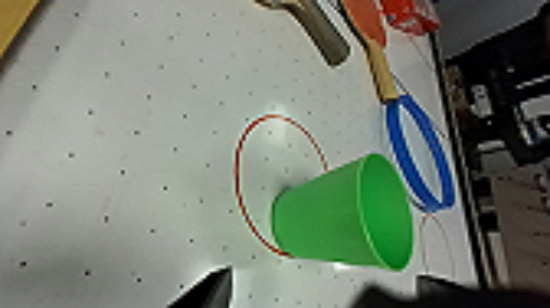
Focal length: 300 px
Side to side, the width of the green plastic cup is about 5.8 cm.
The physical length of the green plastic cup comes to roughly 10.2 cm.
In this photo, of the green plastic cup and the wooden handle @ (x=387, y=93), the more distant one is the wooden handle.
